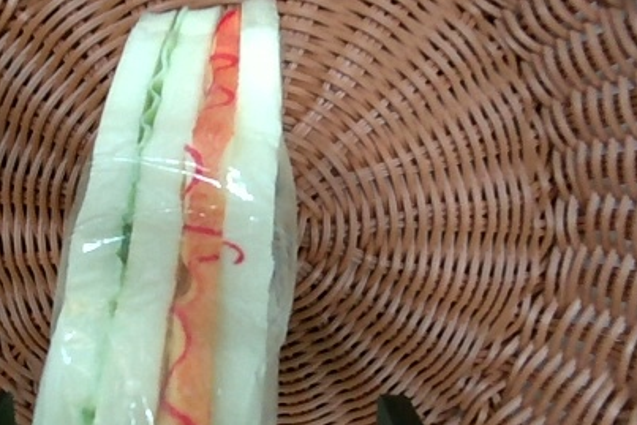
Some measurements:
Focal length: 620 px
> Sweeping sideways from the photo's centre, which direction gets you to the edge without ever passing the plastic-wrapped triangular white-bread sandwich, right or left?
Right.
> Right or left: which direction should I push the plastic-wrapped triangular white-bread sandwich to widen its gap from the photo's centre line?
Left.
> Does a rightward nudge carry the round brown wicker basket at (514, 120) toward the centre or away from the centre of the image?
Away from the centre.
